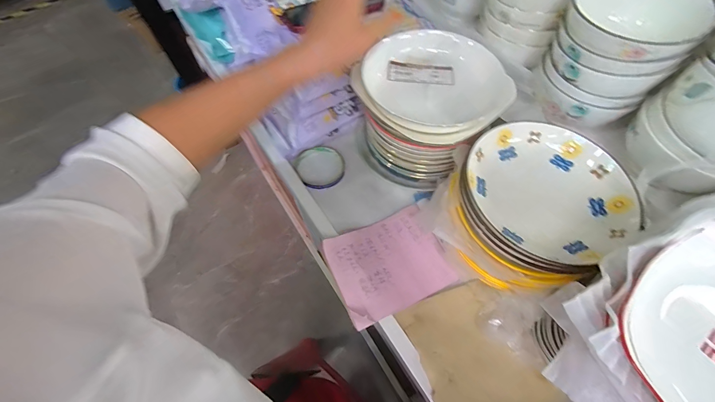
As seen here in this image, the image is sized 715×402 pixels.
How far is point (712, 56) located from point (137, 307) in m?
0.58

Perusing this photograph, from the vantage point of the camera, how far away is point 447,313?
1.334 feet

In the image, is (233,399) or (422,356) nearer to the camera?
(233,399)

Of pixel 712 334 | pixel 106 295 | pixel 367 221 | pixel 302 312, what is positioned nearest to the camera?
pixel 106 295

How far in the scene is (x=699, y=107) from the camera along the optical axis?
0.31 m

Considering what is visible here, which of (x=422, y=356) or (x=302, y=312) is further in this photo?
(x=302, y=312)

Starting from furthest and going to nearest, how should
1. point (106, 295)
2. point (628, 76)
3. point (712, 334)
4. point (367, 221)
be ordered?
point (367, 221), point (628, 76), point (712, 334), point (106, 295)

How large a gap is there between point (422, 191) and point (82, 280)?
0.41m

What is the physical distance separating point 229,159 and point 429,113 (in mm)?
1093

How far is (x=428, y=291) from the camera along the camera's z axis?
42.1 cm

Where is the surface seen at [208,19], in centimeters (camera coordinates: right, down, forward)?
(-28.8, -35.2, 59.9)

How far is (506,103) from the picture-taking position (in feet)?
1.33

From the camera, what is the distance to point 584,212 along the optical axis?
0.37 metres

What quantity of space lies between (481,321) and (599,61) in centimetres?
33.0

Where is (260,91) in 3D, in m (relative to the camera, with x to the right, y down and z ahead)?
(-0.105, -0.118, 0.333)

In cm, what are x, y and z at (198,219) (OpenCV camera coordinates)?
(-61.9, 7.3, 120.4)

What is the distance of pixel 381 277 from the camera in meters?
0.42

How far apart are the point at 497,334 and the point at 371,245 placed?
0.637 feet

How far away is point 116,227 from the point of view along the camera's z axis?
0.24 metres

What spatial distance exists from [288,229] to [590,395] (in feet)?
3.45

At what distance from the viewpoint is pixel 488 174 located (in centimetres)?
38.8

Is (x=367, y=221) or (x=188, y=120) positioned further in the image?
(x=367, y=221)

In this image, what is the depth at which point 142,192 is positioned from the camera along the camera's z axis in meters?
0.29
